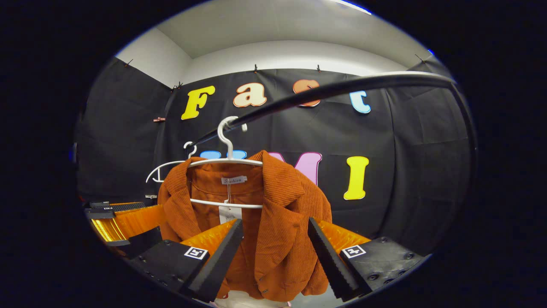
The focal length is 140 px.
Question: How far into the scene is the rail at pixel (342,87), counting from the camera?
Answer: 10.7 centimetres

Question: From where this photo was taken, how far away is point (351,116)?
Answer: 75.7 centimetres

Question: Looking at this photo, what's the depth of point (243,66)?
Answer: 123.5 centimetres

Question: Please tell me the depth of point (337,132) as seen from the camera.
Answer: 75.0 centimetres

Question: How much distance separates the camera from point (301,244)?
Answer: 20.2 centimetres

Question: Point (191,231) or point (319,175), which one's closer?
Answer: Point (191,231)

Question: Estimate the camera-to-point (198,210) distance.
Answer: 24.9 centimetres

